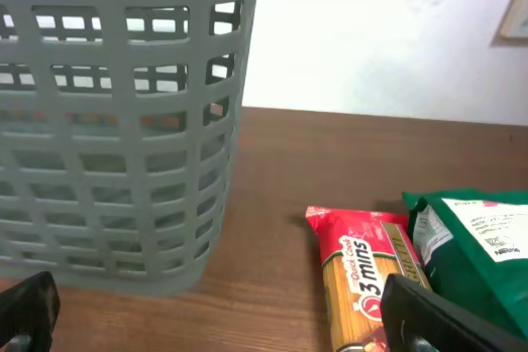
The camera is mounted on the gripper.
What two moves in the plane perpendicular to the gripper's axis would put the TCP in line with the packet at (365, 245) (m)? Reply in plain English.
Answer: To line the gripper up with the packet at (365, 245) in its own frame, it should move 0.120 m right and 0.099 m down.
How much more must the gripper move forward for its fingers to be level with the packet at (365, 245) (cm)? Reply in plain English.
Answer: Along where the gripper points, the separation between its tips and the packet at (365, 245) is 15.0 cm.
